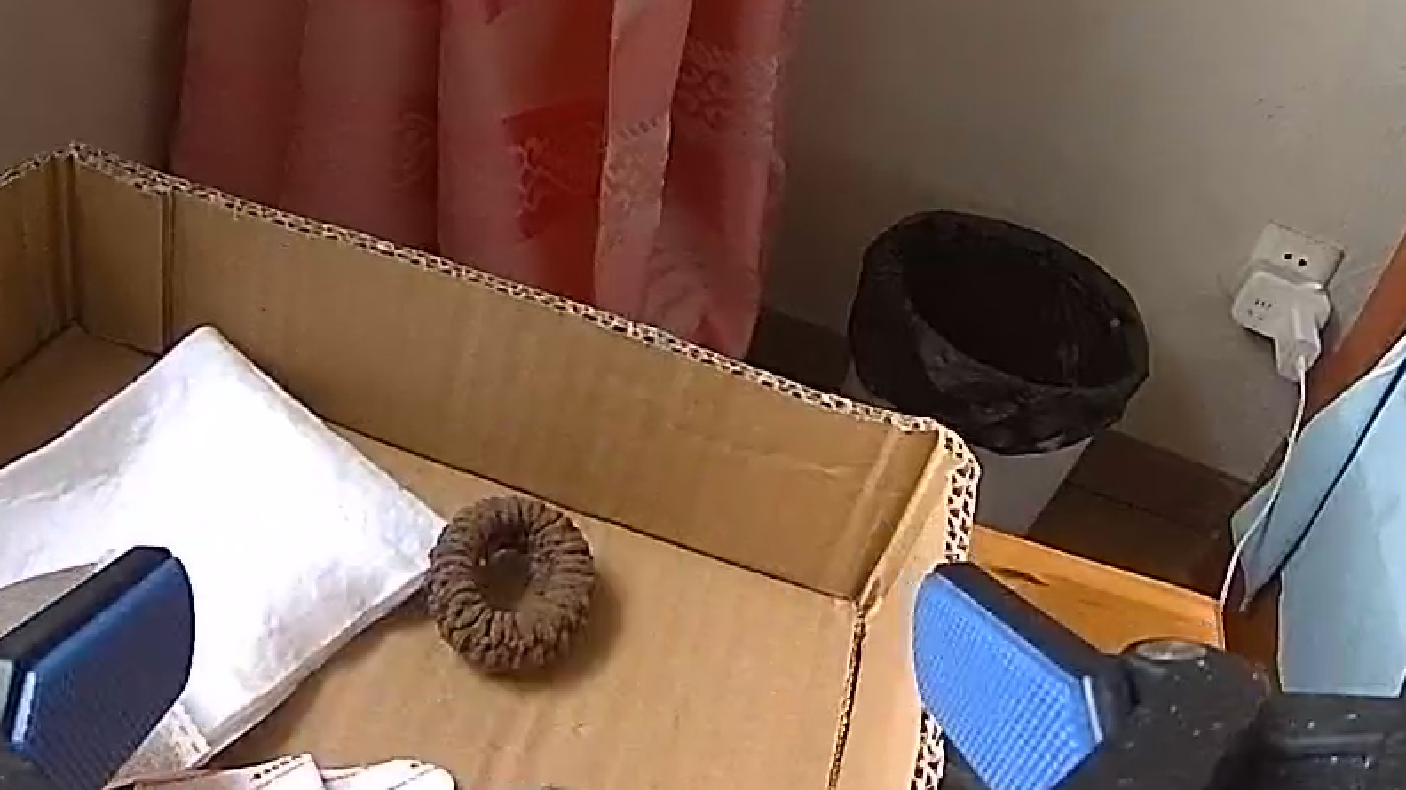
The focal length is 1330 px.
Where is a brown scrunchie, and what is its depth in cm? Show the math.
Location: (517, 632)
Edge pixels: (471, 504), (550, 662)
Apparent size = √((550 - 471)² + (662 - 504)²) = 177 px
Physical size ≈ 4.3 cm
Distance from the camera = focal length · physical size / apparent size = 1330 · 4.3 / 177 = 32.3 cm
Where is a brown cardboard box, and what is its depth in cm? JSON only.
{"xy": [735, 696], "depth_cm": 30.6}
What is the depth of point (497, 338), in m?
0.33
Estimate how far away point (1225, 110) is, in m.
1.04
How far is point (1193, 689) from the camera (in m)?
0.08
